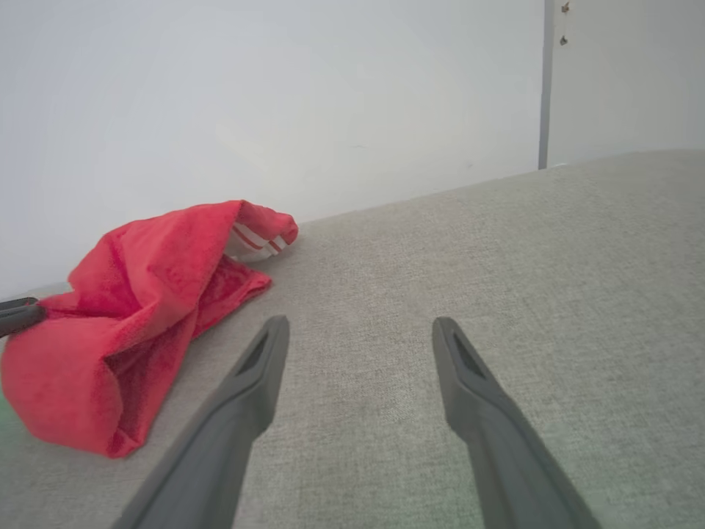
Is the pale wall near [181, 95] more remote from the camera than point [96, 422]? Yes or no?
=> Yes
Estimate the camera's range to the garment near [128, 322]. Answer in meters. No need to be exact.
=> 0.18 metres
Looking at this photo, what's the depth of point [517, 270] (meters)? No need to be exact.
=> 0.23 metres
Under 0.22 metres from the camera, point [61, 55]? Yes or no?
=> No
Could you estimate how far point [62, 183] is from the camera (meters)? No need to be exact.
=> 0.53 metres
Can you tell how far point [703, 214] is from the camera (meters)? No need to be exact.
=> 0.24 metres
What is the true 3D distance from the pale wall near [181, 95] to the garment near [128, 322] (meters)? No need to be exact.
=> 0.39 metres
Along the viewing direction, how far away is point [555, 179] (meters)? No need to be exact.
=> 0.33 metres
